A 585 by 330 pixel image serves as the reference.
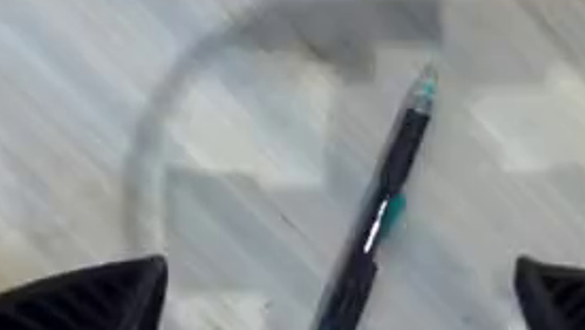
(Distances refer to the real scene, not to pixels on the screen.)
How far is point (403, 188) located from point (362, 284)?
47 mm

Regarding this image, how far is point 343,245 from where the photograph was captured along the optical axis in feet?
1.167

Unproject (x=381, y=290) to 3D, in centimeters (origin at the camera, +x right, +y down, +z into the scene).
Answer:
(4.2, 5.9, 36.0)

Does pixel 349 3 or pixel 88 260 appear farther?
pixel 88 260

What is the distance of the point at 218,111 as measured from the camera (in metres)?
0.345

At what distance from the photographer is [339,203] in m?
0.352

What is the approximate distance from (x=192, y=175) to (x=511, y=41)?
0.151 metres

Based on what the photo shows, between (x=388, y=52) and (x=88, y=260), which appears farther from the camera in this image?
(x=88, y=260)

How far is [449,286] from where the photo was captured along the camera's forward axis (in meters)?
0.358

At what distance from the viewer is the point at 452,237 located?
1.158 feet

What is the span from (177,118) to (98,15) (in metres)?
0.054

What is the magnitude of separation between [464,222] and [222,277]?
11.5 cm

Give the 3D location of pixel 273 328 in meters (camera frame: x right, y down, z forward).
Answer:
(-0.009, 0.078, 0.366)

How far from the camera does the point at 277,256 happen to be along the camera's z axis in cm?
35.9

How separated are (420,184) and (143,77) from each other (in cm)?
13.0

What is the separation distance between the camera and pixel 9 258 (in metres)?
0.363

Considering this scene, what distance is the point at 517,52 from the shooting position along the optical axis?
0.335 m

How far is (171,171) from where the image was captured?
35.2cm

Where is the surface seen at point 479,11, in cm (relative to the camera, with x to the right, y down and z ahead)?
(8.0, -6.5, 33.2)

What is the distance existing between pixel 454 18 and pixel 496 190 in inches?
3.11
